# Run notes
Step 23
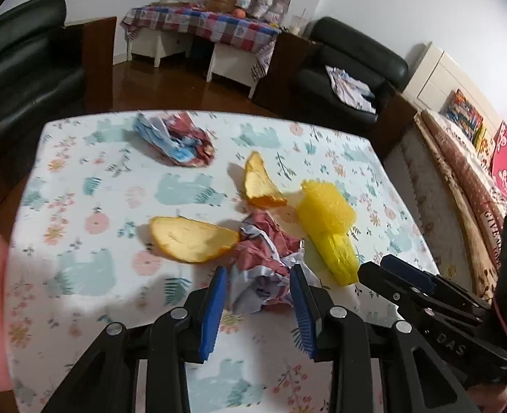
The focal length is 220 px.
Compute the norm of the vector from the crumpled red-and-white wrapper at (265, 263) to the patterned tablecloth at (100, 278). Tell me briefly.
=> Looks like 123 mm.
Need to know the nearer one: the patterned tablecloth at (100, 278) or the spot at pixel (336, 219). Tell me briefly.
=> The patterned tablecloth at (100, 278) is in front.
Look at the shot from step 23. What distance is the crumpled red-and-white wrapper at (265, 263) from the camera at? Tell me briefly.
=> It's about 137 mm away.
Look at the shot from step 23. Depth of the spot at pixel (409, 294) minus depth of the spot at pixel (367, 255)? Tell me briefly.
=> -112 mm.
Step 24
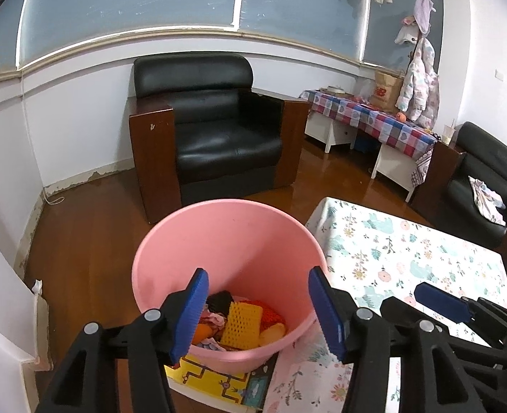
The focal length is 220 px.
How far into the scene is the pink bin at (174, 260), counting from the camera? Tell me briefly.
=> Estimated at 305 mm.
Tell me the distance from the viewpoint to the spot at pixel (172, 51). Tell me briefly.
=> Depth: 1140 mm.
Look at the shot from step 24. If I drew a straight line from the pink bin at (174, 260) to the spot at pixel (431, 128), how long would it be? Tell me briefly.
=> Straight line: 2088 mm.
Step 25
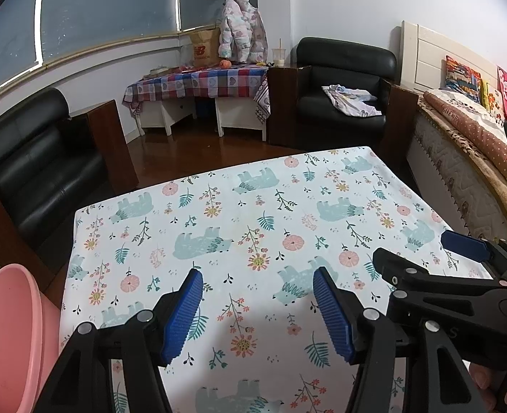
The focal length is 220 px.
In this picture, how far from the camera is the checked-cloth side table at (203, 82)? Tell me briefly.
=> Somewhere near 1360 mm.
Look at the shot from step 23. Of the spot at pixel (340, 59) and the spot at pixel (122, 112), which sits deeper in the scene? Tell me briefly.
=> The spot at pixel (340, 59) is the farther one.
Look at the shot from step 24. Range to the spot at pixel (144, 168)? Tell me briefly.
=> 845 mm or so.
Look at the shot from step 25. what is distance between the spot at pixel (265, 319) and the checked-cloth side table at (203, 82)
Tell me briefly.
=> Roughly 1573 mm.
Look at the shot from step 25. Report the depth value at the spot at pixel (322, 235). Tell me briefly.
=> Roughly 238 mm from the viewpoint.
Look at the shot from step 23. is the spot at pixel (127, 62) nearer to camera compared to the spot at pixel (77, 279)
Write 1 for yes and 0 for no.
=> 0
